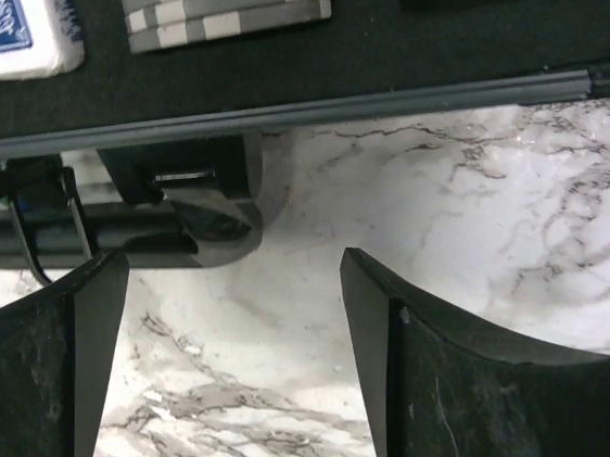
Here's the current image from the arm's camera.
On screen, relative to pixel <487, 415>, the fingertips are higher.
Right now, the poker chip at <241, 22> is 3.5 inches from the gripper tips.
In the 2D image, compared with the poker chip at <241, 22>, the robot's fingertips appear lower.
